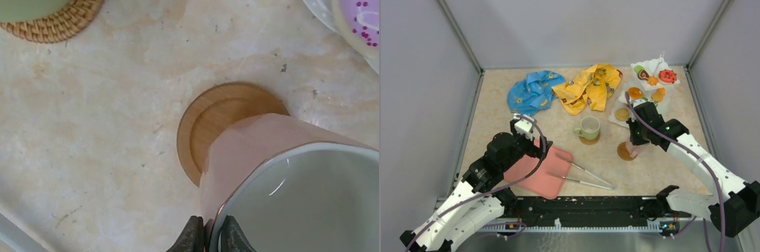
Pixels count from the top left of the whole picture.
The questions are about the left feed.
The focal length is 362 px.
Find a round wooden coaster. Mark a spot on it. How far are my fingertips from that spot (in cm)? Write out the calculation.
Where the fingertips would meet: pixel (214, 222), depth ≈ 14.9 cm
Round wooden coaster: pixel (217, 115), depth ≈ 26.8 cm
Forward = object depth − fingertip depth = 26.8 − 14.9 = 11.9 cm
Right of the fingertips ≈ -0.2 cm
Down from the fingertips ≈ -6.2 cm
Total distance = √(forward² + right² + down²) = √(11.9² + (-0.2)² + (-6.2)²) = 13.4 cm
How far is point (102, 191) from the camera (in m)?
0.293
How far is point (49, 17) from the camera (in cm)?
25.3
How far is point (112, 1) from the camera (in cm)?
25.5
